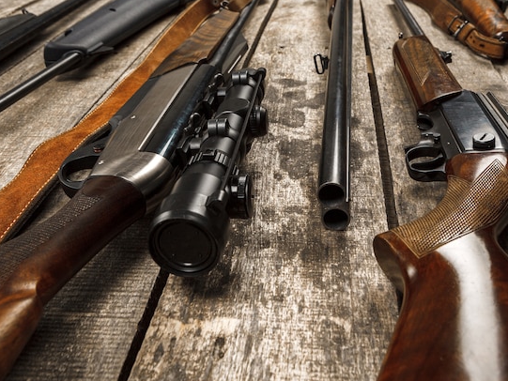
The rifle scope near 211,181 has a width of 0.061 m.
